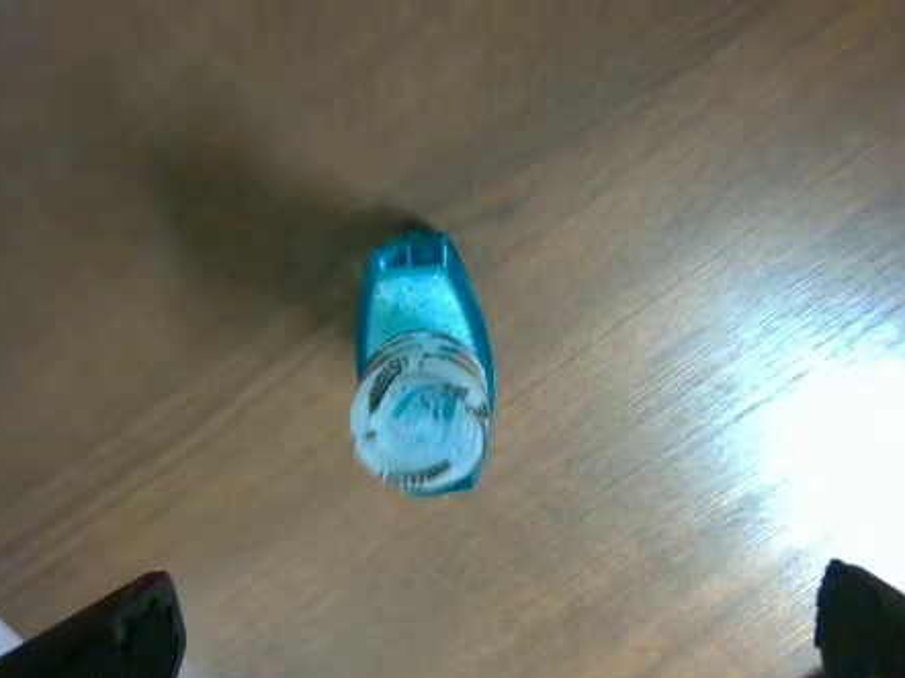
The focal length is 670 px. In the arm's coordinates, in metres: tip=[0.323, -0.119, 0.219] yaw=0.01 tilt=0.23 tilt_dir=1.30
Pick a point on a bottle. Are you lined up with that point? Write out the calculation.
Bottle: pixel (424, 398)
Going straight down, the gripper lands at: (460, 472)
Gap right in the image ≈ -0.008 m
Gap up in the image ≈ 0.017 m
Image right, in the arm's axes = (cos(yaw), sin(yaw)) = (cos(0.01), sin(0.01)) = (1.000, 0.010)
Image up, in the arm's axes = (-sin(yaw), cos(yaw)) = (-0.010, 1.000)
Move = gap right × image right + gap up × image up = -0.008 × (1.000, 0.010) + 0.017 × (-0.010, 1.000) = (-0.008, 0.017) m
New position = tip + move = (0.323, -0.119) + (-0.008, 0.017) = (0.315, -0.102) m
Distance to move = √((-0.008)² + 0.017²) = 0.019 m
Lined up (within 0.02 m)? 0.019 < 0.02, so yes
